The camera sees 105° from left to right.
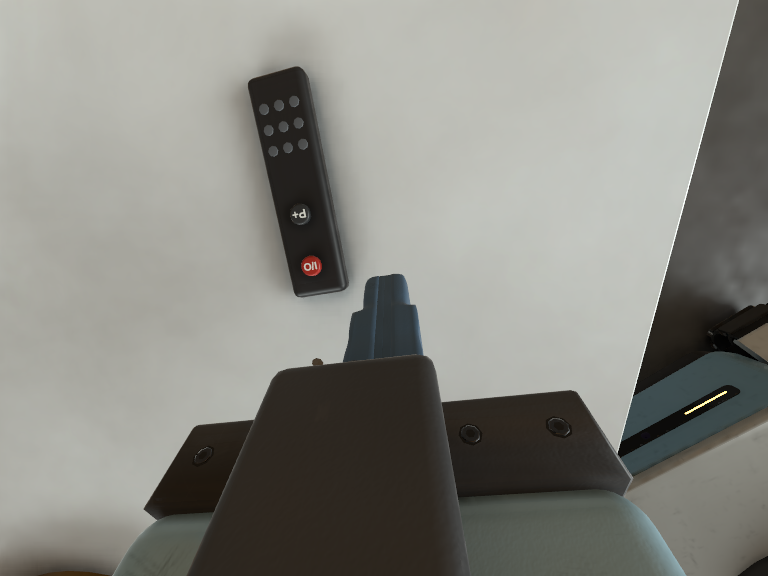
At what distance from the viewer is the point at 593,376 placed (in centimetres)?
24.3

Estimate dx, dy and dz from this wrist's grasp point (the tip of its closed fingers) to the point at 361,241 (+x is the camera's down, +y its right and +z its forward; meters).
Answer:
(-0.044, -0.021, 0.089)

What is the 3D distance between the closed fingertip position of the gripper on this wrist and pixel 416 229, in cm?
10.0

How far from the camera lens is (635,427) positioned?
1.544 feet

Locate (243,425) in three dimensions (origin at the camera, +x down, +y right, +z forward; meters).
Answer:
(0.034, -0.035, 0.075)

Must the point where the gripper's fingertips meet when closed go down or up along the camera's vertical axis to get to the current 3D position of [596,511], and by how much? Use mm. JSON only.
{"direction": "down", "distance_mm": 31}

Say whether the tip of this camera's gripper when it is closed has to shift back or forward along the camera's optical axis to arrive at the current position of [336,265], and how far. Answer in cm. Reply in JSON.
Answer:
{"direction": "forward", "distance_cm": 7.7}

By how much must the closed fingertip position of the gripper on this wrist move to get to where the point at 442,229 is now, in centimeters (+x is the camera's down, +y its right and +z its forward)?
(-5.2, 4.4, 8.0)

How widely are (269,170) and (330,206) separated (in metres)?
0.054

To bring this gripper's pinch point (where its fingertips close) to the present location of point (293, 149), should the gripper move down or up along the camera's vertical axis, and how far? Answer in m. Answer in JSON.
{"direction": "up", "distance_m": 0.109}

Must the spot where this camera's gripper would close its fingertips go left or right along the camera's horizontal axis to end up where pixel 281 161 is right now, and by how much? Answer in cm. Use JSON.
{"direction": "left", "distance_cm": 8.1}

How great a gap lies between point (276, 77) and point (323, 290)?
0.160 meters

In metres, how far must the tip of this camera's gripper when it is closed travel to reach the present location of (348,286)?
0.103

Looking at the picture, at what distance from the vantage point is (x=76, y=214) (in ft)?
0.904

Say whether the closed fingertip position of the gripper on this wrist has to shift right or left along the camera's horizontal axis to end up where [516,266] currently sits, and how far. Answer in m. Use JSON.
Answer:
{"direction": "right", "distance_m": 0.102}

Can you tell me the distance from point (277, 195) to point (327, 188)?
0.129ft

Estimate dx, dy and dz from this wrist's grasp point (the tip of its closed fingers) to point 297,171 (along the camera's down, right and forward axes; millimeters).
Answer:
(-94, -69, 68)

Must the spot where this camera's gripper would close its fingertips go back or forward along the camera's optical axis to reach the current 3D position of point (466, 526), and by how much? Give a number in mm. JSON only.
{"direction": "back", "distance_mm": 109}

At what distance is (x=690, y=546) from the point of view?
1.359 ft

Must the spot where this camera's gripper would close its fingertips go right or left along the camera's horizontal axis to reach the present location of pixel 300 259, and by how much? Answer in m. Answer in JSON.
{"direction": "left", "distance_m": 0.069}
